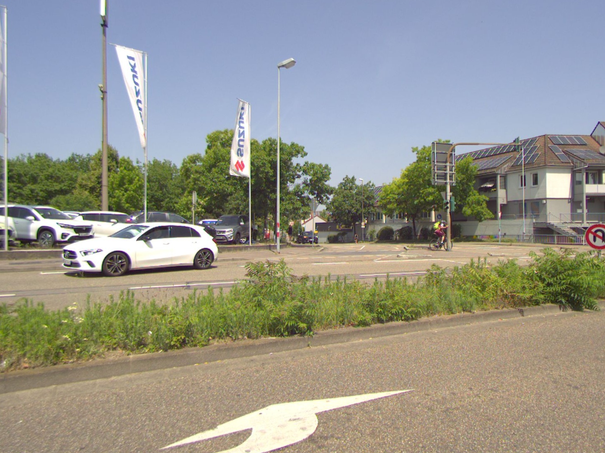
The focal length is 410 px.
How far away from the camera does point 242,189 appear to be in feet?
105

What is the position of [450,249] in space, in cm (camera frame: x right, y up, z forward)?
(795, -120, 2190)

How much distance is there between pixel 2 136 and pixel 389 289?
46.3 feet

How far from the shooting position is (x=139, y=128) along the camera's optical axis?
53.5ft

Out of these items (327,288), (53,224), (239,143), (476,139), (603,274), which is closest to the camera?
(327,288)

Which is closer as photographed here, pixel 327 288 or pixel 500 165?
pixel 327 288

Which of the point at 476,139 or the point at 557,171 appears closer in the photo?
the point at 476,139

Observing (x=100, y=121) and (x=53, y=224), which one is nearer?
(x=53, y=224)

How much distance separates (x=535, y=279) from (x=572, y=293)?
734mm

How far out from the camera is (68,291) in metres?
8.32

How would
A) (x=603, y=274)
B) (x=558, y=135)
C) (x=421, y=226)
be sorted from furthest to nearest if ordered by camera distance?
(x=421, y=226) → (x=558, y=135) → (x=603, y=274)

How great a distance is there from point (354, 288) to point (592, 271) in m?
5.30

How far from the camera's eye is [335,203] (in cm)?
7050

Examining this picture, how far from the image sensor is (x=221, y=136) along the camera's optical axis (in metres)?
61.1

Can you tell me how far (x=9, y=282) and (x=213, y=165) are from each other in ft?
103

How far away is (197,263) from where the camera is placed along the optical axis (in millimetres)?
13948

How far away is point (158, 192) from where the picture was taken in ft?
262

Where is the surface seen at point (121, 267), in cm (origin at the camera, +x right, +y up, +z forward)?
(-485, -105, 1129)

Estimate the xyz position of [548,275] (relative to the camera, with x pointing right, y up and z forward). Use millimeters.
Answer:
(4647, -885, 7636)

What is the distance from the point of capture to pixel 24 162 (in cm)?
6506

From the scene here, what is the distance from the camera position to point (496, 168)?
151 ft

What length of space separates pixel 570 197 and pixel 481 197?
342 inches

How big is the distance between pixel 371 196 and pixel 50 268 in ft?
201
